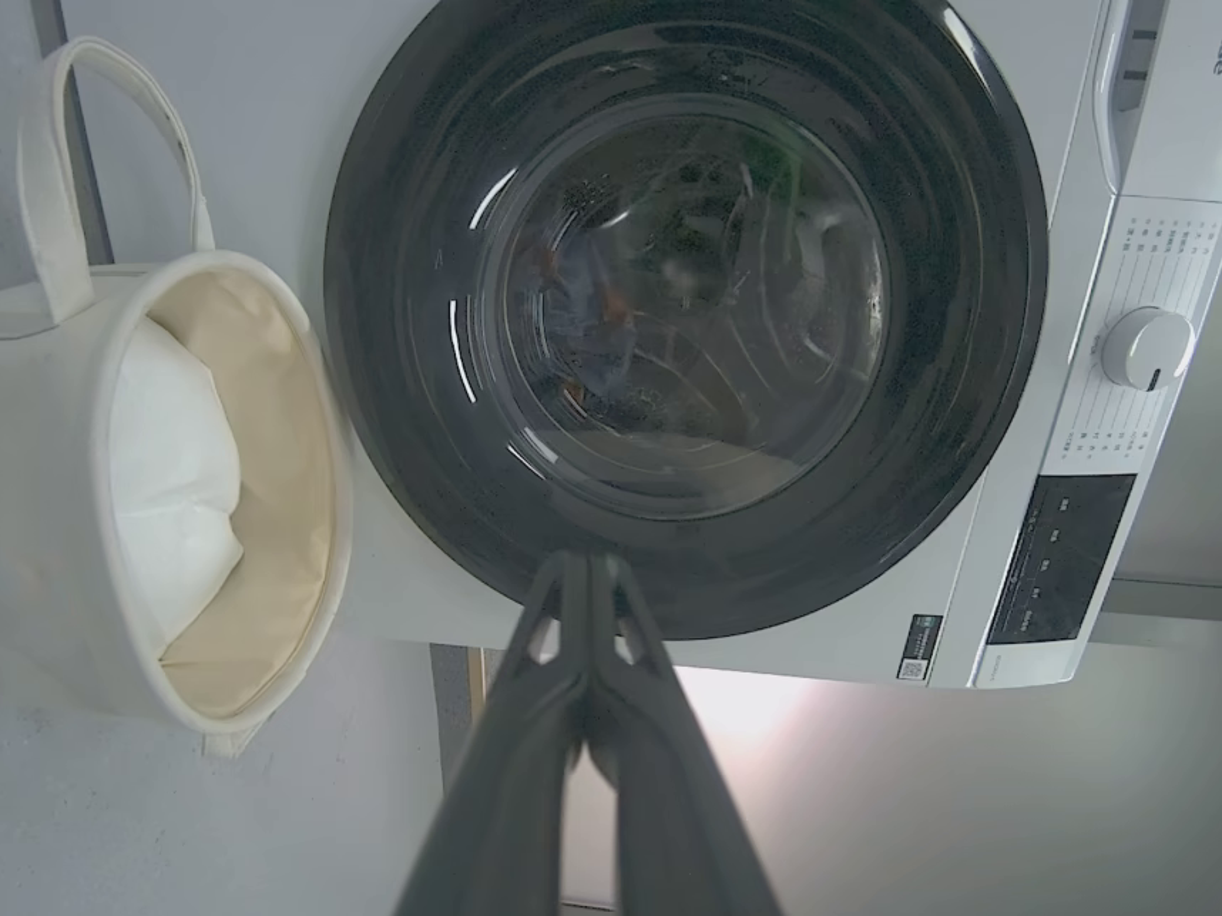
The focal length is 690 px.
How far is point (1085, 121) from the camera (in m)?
0.41
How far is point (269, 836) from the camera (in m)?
0.89
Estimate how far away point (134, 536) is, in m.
0.47
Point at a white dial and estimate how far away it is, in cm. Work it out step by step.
Position in the image: (1145, 346)
Edges: (1105, 336), (1186, 359)
Apparent size = √((1186 − 1105)² + (359 − 336)²) = 84 px
Physical size ≈ 5.4 cm
Distance = focal length × physical size / apparent size = 690 × 5.4 / 84 = 44.4 cm
